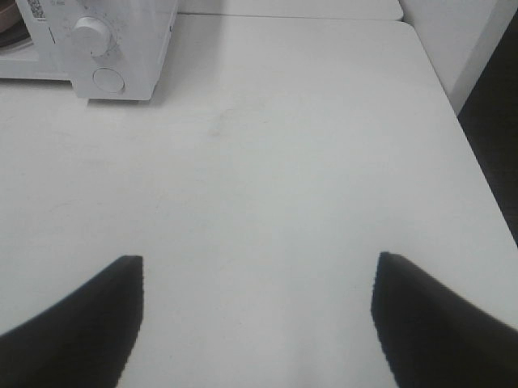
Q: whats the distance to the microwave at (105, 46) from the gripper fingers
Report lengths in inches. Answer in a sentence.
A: It's 15.5 inches.
